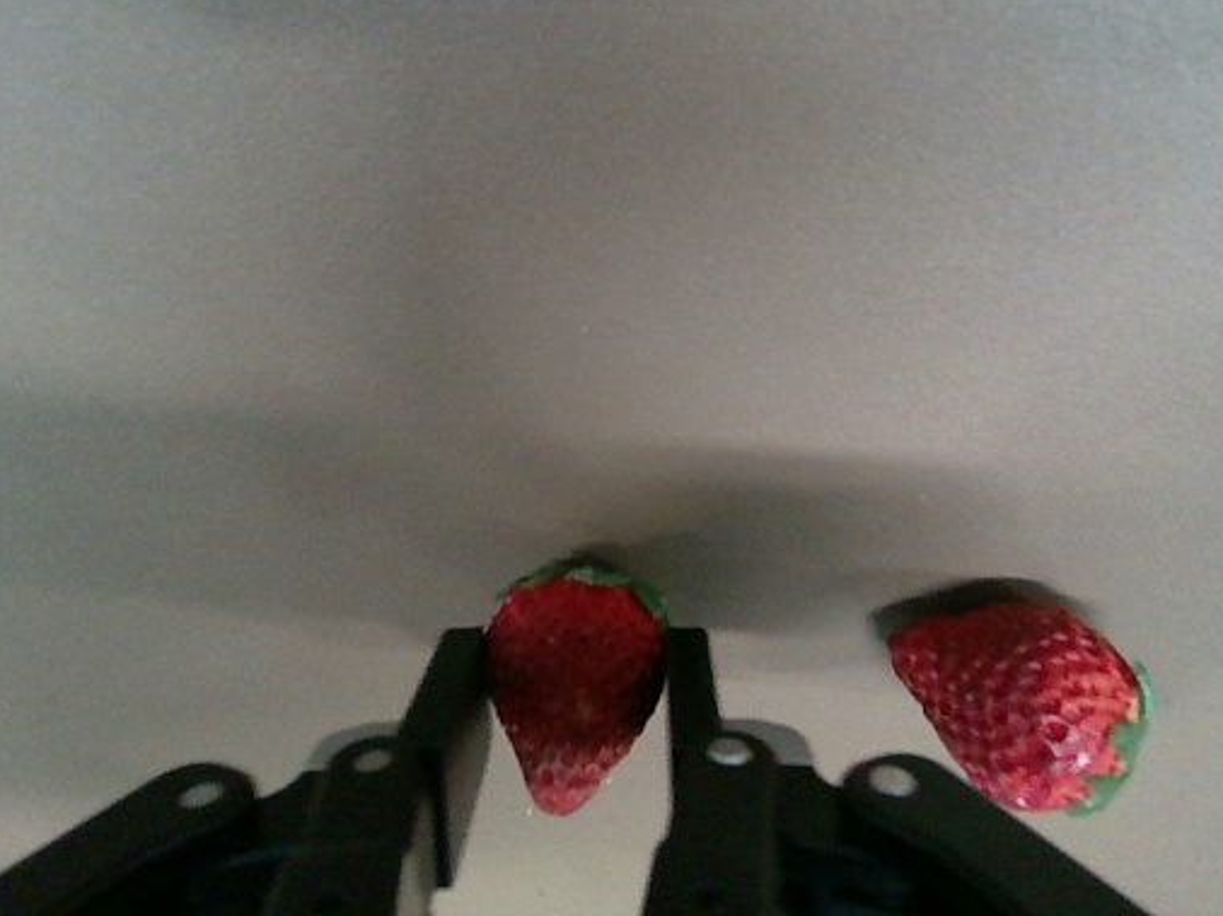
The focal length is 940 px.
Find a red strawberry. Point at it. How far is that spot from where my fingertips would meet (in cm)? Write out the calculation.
Where the fingertips would meet: pixel (575, 680), depth ≈ 16.4 cm
Red strawberry: pixel (574, 639), depth ≈ 14.5 cm
Ahead = object depth − fingertip depth = 14.5 − 16.4 = -1.9 cm
Right of the fingertips ≈ 0.1 cm
Down from the fingertips ≈ -1.3 cm
Total distance = √(ahead² + right² + down²) = √((-1.9)² + 0.1² + (-1.3)²) = 2.3 cm
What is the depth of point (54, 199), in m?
0.139
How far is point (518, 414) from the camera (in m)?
0.149
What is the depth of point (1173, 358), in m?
0.132
